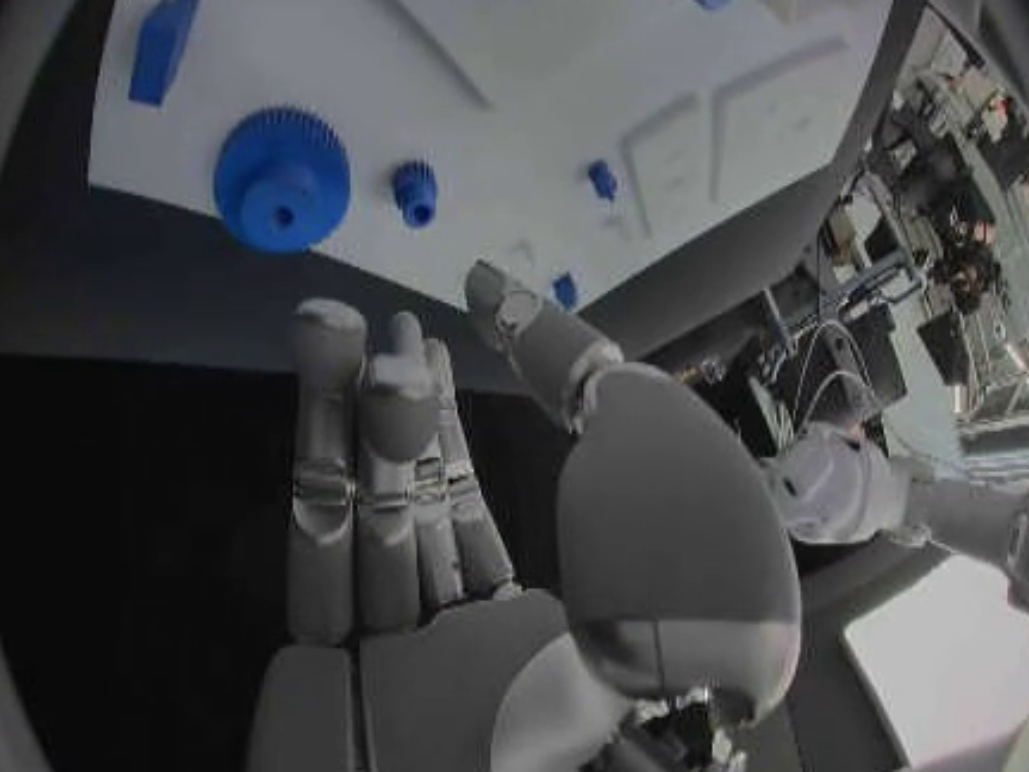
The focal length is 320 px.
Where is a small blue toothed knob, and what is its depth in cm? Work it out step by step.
Position in the image: (413, 184)
Edges: (414, 163), (414, 227)
Size in the image = 227 - 163 = 64 px
Physical size ≈ 2.5 cm
Depth = focal length * physical size / size in the image = 320 * 2.5 / 64 = 12.5 cm
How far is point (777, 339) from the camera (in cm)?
106.0
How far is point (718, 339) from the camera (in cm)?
125.2
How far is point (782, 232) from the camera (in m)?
0.338
